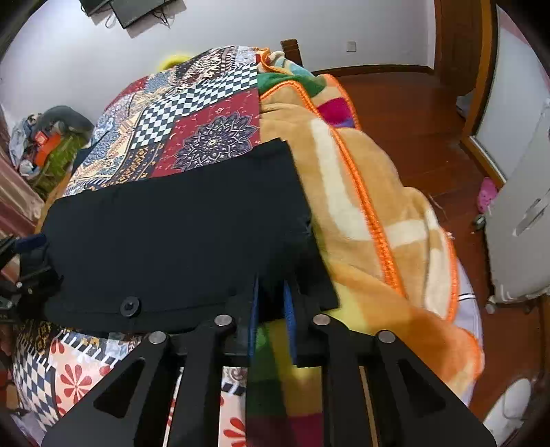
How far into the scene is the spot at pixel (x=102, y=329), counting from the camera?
11.5 cm
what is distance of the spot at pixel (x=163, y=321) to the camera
12.2 cm
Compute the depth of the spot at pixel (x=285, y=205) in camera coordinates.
18.2 cm
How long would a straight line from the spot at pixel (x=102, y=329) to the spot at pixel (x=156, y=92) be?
68.6 cm
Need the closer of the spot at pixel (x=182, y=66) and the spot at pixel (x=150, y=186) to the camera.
the spot at pixel (x=150, y=186)
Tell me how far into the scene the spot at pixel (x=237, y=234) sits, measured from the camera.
16.5 cm
